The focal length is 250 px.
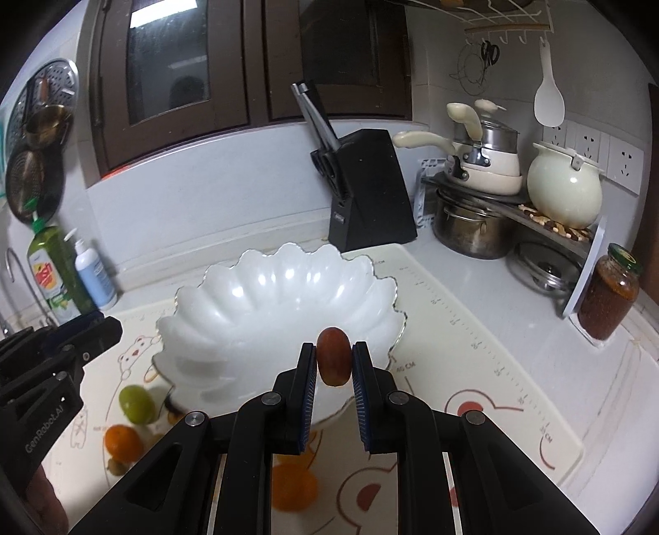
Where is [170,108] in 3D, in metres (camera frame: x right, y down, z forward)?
(-0.337, -0.363, 0.352)

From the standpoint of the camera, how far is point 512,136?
33.2cm

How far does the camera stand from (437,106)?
1.533 ft

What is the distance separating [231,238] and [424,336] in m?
0.41

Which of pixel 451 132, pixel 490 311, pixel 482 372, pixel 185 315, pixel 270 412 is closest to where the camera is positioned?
pixel 270 412

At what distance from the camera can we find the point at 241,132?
40.3 centimetres

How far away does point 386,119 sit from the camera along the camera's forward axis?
0.51 meters

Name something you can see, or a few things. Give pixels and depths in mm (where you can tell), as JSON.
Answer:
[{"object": "reddish-brown oval fruit", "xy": [334, 356], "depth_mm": 117}, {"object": "cream kettle", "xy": [564, 191]}, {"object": "cartoon-print mat", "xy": [474, 371], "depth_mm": 256}, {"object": "black knife block", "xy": [367, 194], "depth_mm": 417}]

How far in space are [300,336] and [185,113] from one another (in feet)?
1.62

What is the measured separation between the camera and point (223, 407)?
21.7cm

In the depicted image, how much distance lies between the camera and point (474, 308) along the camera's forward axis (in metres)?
0.34

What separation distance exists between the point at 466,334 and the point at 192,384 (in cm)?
33.9

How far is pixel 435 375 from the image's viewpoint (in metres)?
0.26

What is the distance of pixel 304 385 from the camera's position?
0.275 ft

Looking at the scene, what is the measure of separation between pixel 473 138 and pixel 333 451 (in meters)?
0.50

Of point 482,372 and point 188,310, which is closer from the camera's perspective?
point 482,372

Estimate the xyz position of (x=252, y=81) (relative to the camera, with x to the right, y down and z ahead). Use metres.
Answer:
(-0.166, -0.418, 0.382)

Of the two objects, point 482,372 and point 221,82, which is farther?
point 221,82
